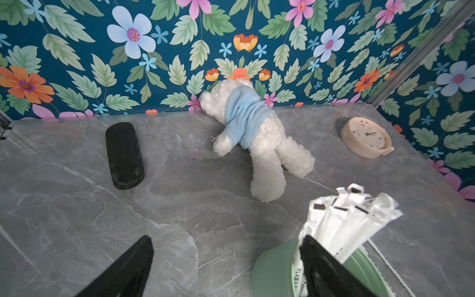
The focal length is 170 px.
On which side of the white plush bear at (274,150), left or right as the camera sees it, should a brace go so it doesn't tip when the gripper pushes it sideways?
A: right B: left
A
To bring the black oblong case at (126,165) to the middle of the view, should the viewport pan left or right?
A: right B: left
B
